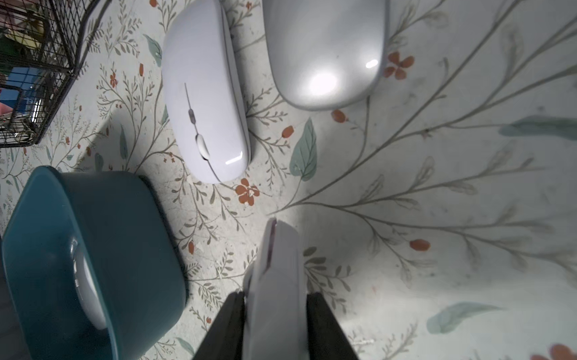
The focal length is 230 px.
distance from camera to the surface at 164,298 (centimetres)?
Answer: 17.0 centimeters.
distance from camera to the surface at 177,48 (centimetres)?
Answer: 13.8 centimeters.
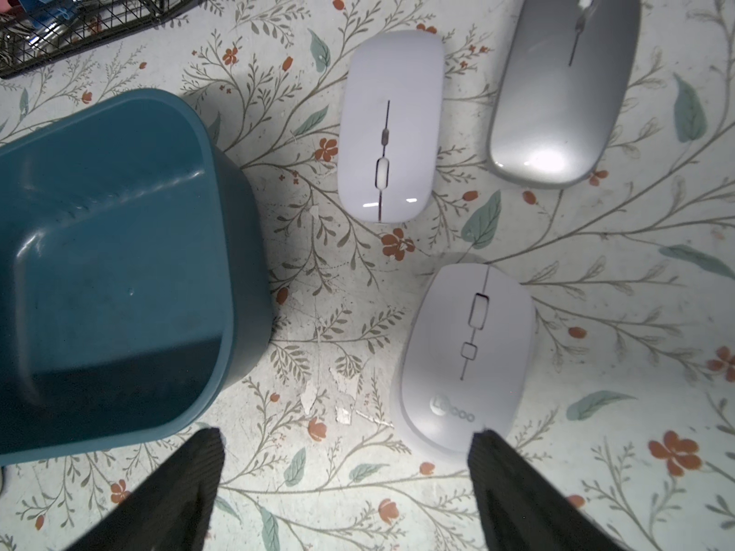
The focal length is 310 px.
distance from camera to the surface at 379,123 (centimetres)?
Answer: 17.5 centimeters.
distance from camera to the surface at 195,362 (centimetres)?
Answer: 20.6 centimeters.
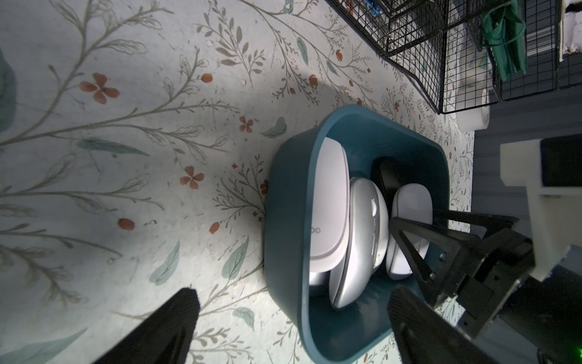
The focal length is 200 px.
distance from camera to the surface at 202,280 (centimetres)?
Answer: 14.1 centimeters.
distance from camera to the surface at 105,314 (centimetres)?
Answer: 11.0 centimeters.
